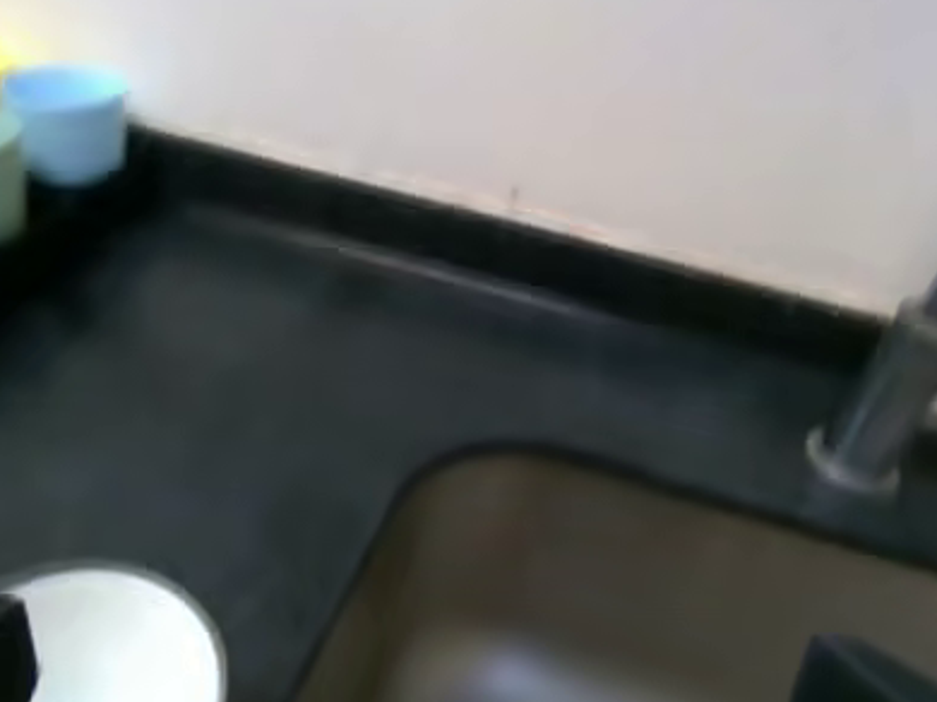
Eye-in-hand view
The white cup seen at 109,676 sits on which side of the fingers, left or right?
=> left
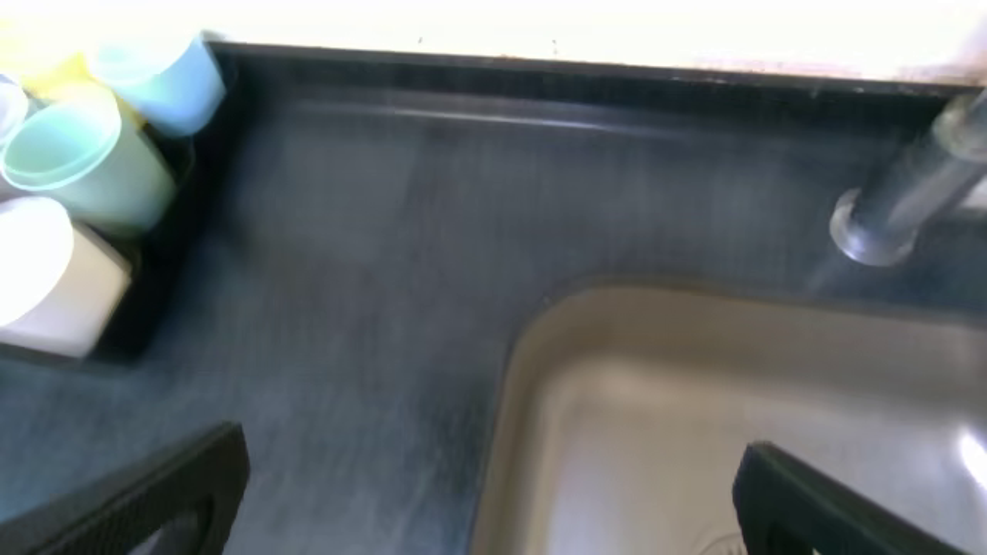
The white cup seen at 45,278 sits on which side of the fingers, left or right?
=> left
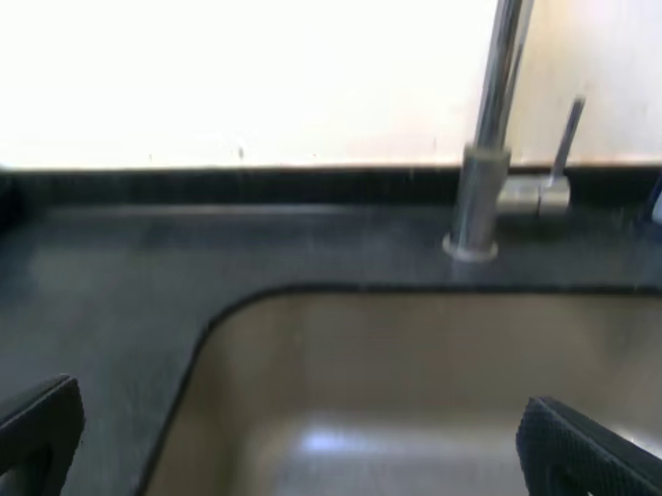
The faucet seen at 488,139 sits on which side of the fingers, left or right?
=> right
